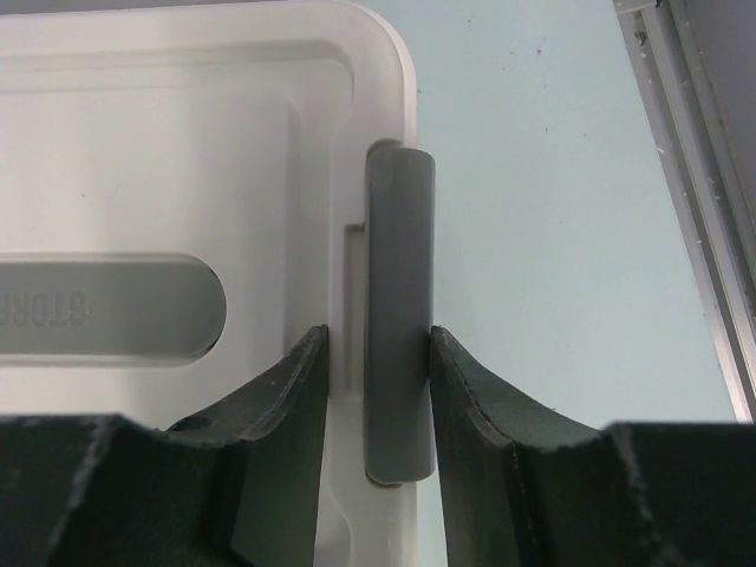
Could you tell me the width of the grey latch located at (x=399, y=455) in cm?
2.1
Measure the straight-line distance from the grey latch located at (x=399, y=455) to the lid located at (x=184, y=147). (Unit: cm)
12.9
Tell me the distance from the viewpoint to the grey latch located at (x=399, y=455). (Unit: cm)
14.6
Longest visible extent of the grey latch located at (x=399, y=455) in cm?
10.8
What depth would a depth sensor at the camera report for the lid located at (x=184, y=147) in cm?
16.3
